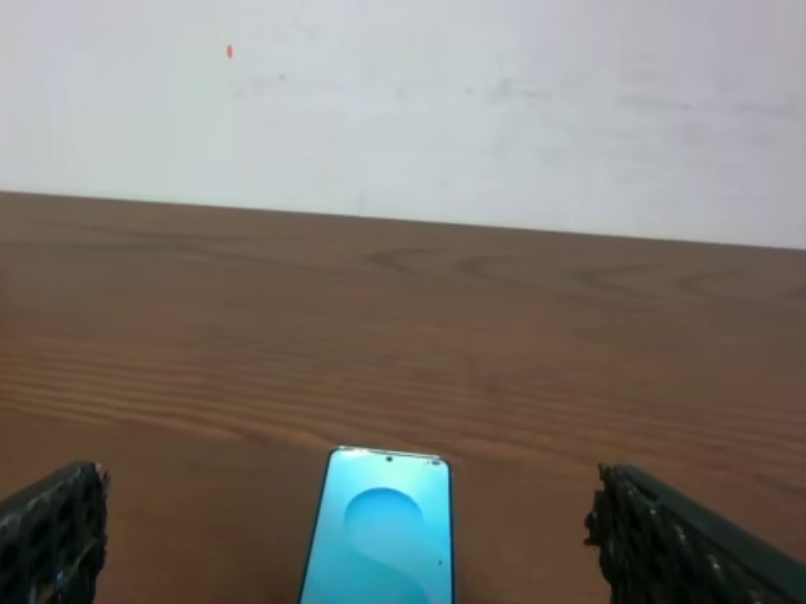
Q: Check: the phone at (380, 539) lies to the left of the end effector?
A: No.
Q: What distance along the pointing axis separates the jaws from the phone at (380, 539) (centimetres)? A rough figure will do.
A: 12 centimetres.
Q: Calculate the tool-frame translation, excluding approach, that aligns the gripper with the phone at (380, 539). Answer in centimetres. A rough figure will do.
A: Right by 2 centimetres and down by 15 centimetres.
